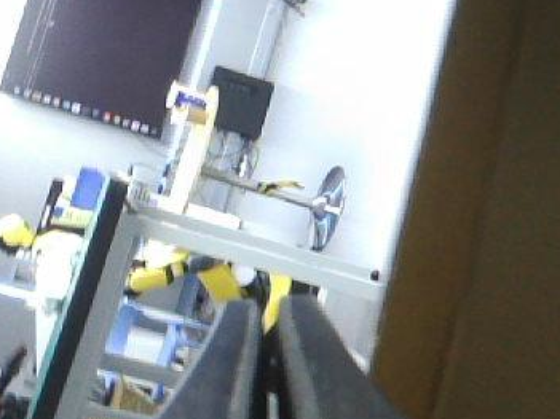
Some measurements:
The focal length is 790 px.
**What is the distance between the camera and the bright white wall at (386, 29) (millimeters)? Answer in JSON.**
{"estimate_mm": 4173}

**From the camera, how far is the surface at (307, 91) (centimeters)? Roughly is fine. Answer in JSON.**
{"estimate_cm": 507}

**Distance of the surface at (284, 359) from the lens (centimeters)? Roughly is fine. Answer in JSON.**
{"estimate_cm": 10}

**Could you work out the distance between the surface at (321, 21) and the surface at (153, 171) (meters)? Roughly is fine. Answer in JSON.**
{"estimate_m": 1.62}

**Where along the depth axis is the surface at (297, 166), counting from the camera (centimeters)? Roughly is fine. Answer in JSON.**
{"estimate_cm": 489}

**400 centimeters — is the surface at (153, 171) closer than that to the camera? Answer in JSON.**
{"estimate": false}

